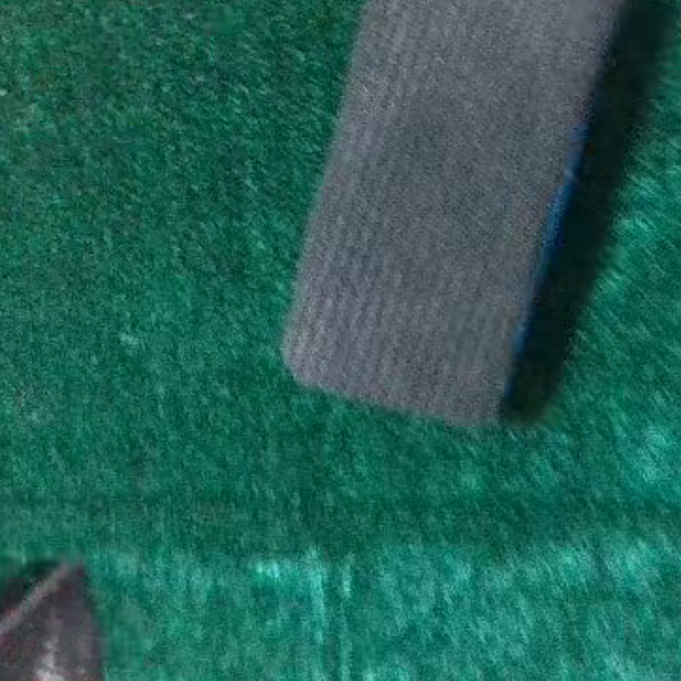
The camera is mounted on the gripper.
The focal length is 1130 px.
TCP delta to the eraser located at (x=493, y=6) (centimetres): left: 0.5; up: 4.7; forward: 16.4
